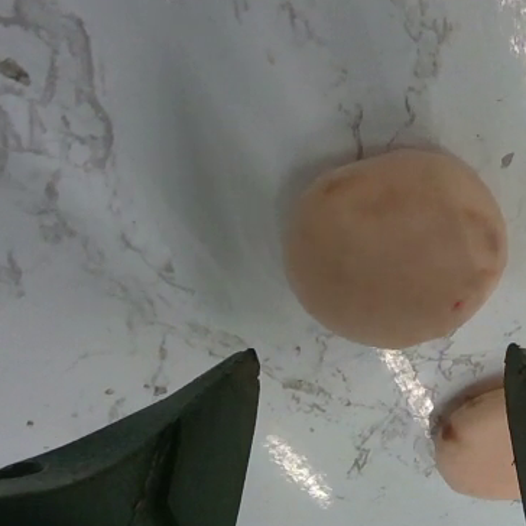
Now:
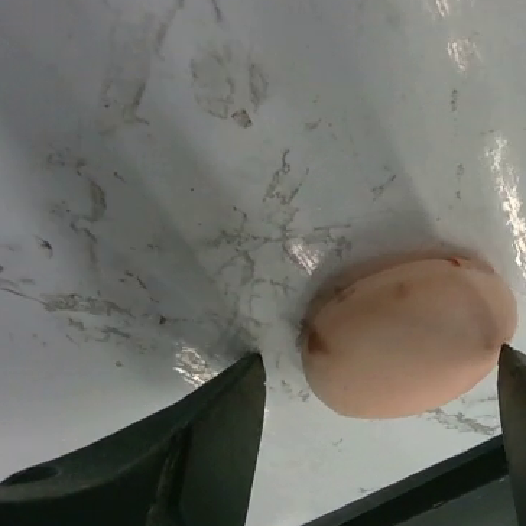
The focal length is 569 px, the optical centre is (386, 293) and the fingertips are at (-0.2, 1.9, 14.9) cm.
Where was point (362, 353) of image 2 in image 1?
[481, 445]
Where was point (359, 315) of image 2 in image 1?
[483, 418]
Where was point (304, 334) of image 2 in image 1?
[439, 426]
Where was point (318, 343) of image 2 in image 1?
[451, 433]
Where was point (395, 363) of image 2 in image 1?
[503, 456]
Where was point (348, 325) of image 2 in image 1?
[474, 424]
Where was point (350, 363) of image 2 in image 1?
[472, 451]
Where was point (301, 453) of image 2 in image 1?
[414, 519]
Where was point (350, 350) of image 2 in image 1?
[473, 442]
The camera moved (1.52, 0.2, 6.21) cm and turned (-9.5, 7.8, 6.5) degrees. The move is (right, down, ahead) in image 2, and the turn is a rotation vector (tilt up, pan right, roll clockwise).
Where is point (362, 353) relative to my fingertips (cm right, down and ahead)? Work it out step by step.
In image 1: (481, 445)
Lens distortion: small
With the camera's turn undone = (481, 445) rotated by (9.5, -7.8, -6.5) degrees = (412, 339)
Disparity in x = 412 - 362 = 50 px
Pixels from centre = 412 - 386 = 26 px
Depth = (focal length · move right - pixels from centre · move ahead) / disparity = (569 · 1.52 - 26 · 6.21) / 50 = (864.88 - 161.46) / 50 = 703.42 / 50 = 14.1 cm
Right of the camera = (x - centre x) · depth / focal length = (362 - 386) · 14.1 / 569 = -0.6 cm
Down from the camera = (y - centre y) · depth / focal length = (353 - 293) · 14.1 / 569 = 1.5 cm
From the fingertips = (right, down, depth) - fingertips = (-0.6, 1.5, 14.1) - (-0.2, 1.9, 14.9) = (-0.4, -0.4, -0.8) cm
If I closed now, would that point be between the fingertips? yes
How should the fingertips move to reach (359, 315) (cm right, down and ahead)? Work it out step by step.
In image 1: (483, 418)
Lens distortion: small
With the camera's turn undone = (483, 418) rotated by (9.5, -7.8, -6.5) degrees = (411, 314)
Disparity in x = 411 - 359 = 52 px
Pixels from centre = 411 - 386 = 25 px
Depth = (focal length · move right - pixels from centre · move ahead) / disparity = (569 · 1.52 - 25 · 6.21) / 52 = (864.88 - 155.25) / 52 = 709.63 / 52 = 13.6 cm
Right of the camera = (x - centre x) · depth / focal length = (359 - 386) · 13.6 / 569 = -0.6 cm
Down from the camera = (y - centre y) · depth / focal length = (315 - 293) · 13.6 / 569 = 0.5 cm
From the fingertips = (right, down, depth) - fingertips = (-0.6, 0.5, 13.6) - (-0.2, 1.9, 14.9) = (-0.4, -1.4, -1.3) cm
If I closed now, would that point be between the fingertips? maybe
